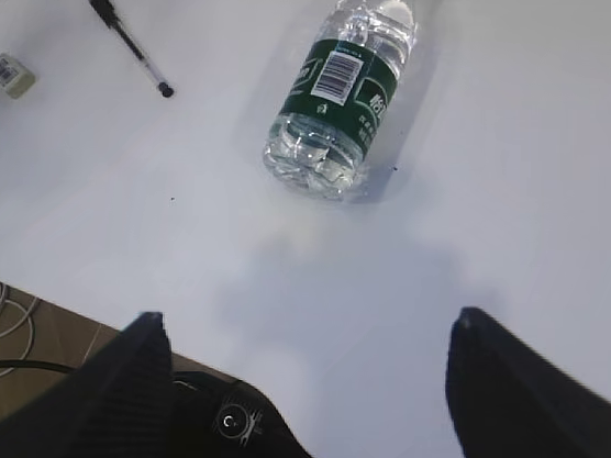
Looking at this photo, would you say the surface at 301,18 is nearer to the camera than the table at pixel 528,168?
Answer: No
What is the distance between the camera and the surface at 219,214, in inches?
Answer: About 14.4 in
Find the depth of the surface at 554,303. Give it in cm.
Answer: About 31.1 cm
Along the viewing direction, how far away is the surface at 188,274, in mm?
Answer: About 357 mm
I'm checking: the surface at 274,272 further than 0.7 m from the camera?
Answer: No
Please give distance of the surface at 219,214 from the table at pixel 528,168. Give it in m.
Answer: About 0.202 m
